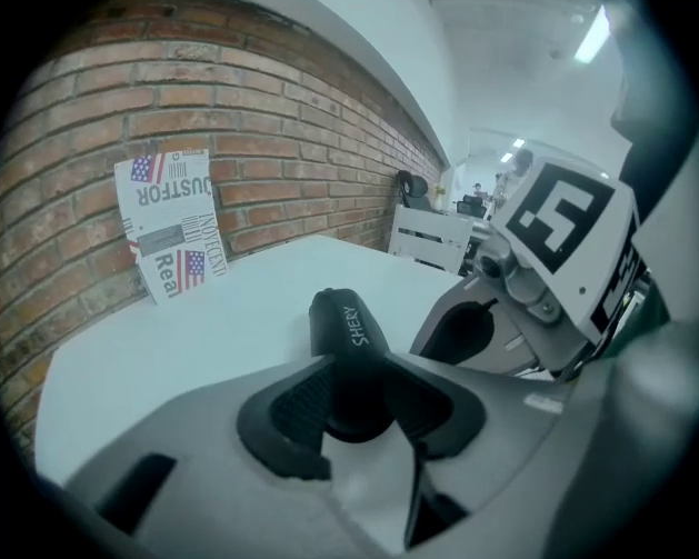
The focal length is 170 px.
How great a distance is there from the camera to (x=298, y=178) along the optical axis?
0.446 meters

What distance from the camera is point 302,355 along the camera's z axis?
0.185 meters

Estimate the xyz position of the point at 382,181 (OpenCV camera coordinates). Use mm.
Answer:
(184, -543, 839)

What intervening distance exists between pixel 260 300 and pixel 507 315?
1.018 ft

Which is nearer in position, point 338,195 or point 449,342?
point 449,342

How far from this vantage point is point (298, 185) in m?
0.457

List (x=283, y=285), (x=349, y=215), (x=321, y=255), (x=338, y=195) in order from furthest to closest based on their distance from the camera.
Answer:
1. (x=349, y=215)
2. (x=338, y=195)
3. (x=321, y=255)
4. (x=283, y=285)

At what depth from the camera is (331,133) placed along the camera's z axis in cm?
46.7

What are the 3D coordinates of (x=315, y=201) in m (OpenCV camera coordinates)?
(-0.118, -0.264, 0.532)

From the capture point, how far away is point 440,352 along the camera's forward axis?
13.1 cm

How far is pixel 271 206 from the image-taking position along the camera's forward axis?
415mm

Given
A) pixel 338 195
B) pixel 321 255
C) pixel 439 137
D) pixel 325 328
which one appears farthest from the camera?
pixel 439 137

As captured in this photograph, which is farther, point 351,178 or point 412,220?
point 412,220

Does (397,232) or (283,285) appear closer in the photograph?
(283,285)

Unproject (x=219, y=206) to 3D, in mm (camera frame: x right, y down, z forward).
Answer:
(-296, -165, 308)

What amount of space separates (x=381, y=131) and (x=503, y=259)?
3.094 ft

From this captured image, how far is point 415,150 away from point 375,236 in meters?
0.836

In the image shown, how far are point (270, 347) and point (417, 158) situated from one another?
5.203 feet

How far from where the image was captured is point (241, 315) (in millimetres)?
229

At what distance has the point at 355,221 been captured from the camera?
75.6cm

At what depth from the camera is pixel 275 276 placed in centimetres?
33.0

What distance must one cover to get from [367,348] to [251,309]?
20.8 cm

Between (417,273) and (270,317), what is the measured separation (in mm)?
312
